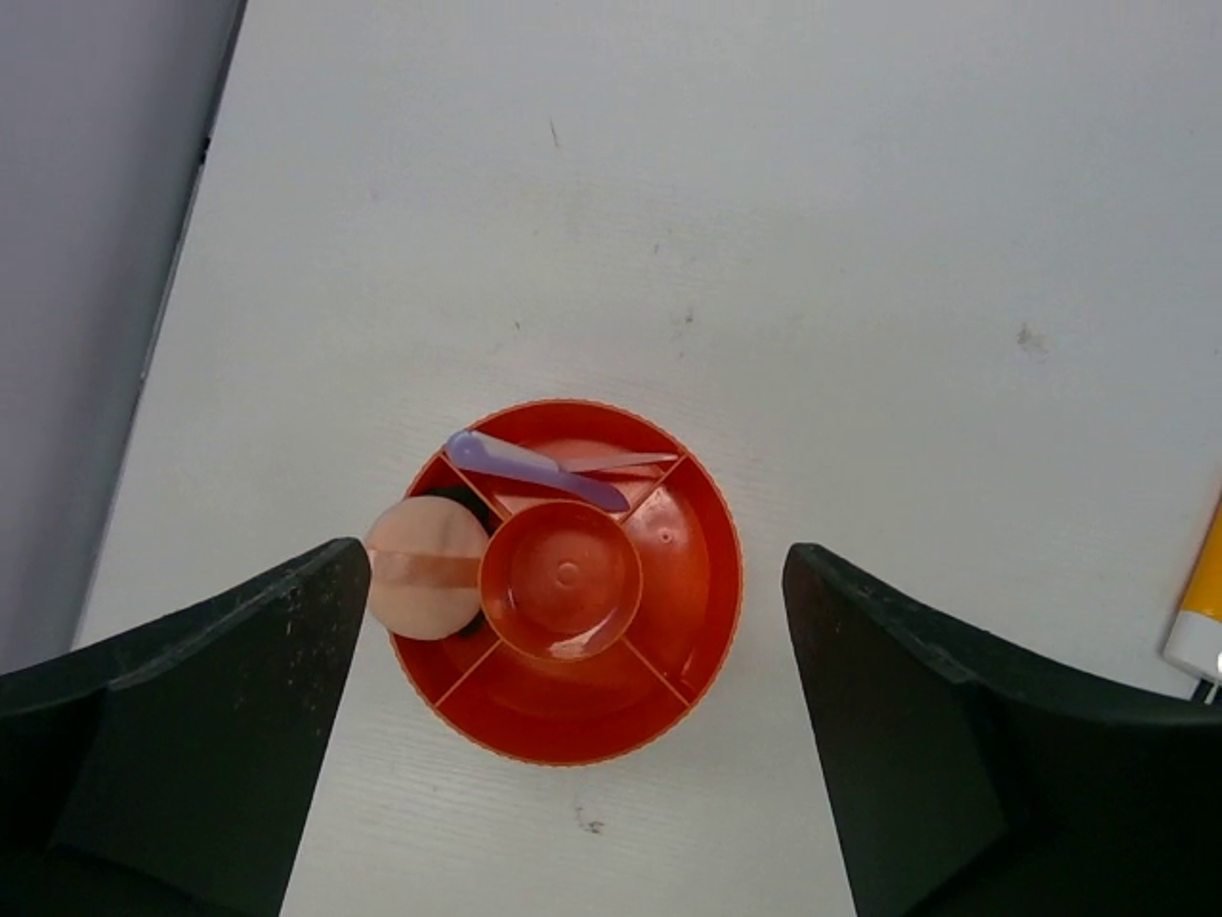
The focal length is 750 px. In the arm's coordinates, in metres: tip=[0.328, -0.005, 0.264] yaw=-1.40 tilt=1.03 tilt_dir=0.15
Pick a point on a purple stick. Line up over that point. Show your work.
Purple stick: at (535, 469)
Going straight down, the gripper lands at: (576, 569)
Offset right in the image ≈ -0.017 m
Offset up in the image ≈ 0.043 m
Image right, in the arm's axes = (cos(yaw), sin(yaw)) = (cos(-1.40), sin(-1.40)) = (0.170, -0.985)
Image up, in the arm's axes = (-sin(yaw), cos(yaw)) = (0.985, 0.170)
Move = offset right × image right + offset up × image up = -0.017 × (0.170, -0.985) + 0.043 × (0.985, 0.170) = (0.039, 0.024) m
Goal = tip + move = (0.328, -0.005) + (0.039, 0.024) = (0.367, 0.019) m
Length of the move = √(0.039² + 0.024²) = 0.046 m
Lined up already (within 0.02 m)? 0.046 ≥ 0.02, so no
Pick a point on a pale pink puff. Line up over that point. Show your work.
Pale pink puff: at (424, 568)
Going straight down, the gripper lands at: (576, 569)
Offset right in the image ≈ -0.060 m
Offset up in the image ≈ 0.000 m
Image right, in the arm's axes = (cos(yaw), sin(yaw)) = (cos(-1.40), sin(-1.40)) = (0.170, -0.985)
Image up, in the arm's axes = (-sin(yaw), cos(yaw)) = (0.985, 0.170)
Move = offset right × image right + offset up × image up = -0.060 × (0.170, -0.985) + 0.000 × (0.985, 0.170) = (-0.010, 0.059) m
Goal = tip + move = (0.328, -0.005) + (-0.010, 0.059) = (0.318, 0.054) m
Length of the move = √((-0.010)² + 0.059²) = 0.060 m
Lined up already (within 0.02 m)? 0.060 ≥ 0.02, so no
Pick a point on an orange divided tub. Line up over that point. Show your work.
Orange divided tub: at (707, 631)
Going straight down, the gripper lands at: (576, 569)
Offset right in the image ≈ 0.057 m
Offset up in the image ≈ -0.025 m
Image right, in the arm's axes = (cos(yaw), sin(yaw)) = (cos(-1.40), sin(-1.40)) = (0.170, -0.985)
Image up, in the arm's axes = (-sin(yaw), cos(yaw)) = (0.985, 0.170)
Move = offset right × image right + offset up × image up = 0.057 × (0.170, -0.985) + (-0.025) × (0.985, 0.170) = (-0.015, -0.060) m
Goal = tip + move = (0.328, -0.005) + (-0.015, -0.060) = (0.313, -0.065) m
Length of the move = √((-0.015)² + (-0.060)²) = 0.062 m
Lined up already (within 0.02 m)? 0.062 ≥ 0.02, so no
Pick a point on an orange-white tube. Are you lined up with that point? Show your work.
Orange-white tube: at (1200, 602)
Going straight down, the gripper lands at: (576, 569)
Offset right in the image ≈ 0.326 m
Offset up in the image ≈ -0.014 m
Image right, in the arm's axes = (cos(yaw), sin(yaw)) = (cos(-1.40), sin(-1.40)) = (0.170, -0.985)
Image up, in the arm's axes = (-sin(yaw), cos(yaw)) = (0.985, 0.170)
Move = offset right × image right + offset up × image up = 0.326 × (0.170, -0.985) + (-0.014) × (0.985, 0.170) = (0.042, -0.323) m
Goal = tip + move = (0.328, -0.005) + (0.042, -0.323) = (0.370, -0.328) m
Length of the move = √(0.042² + (-0.323)²) = 0.326 m
Lined up (within 0.02 m)? 0.326 ≥ 0.02, so no
